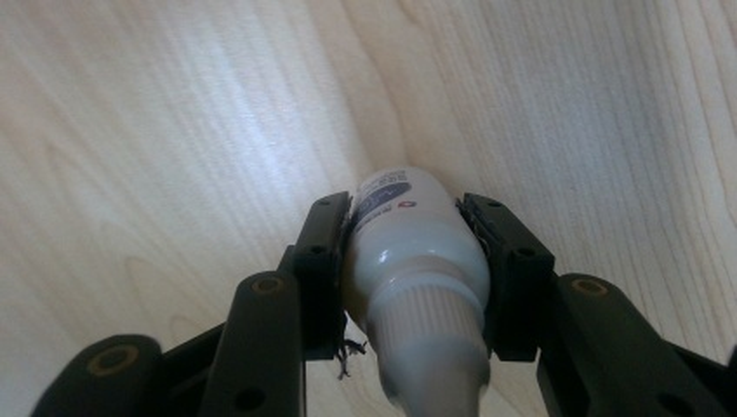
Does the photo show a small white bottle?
Yes
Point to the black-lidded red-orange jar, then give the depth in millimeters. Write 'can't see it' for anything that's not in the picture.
can't see it
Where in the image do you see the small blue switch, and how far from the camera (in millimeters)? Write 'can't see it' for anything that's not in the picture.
can't see it
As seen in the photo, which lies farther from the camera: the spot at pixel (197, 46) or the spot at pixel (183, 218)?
spot at pixel (183, 218)
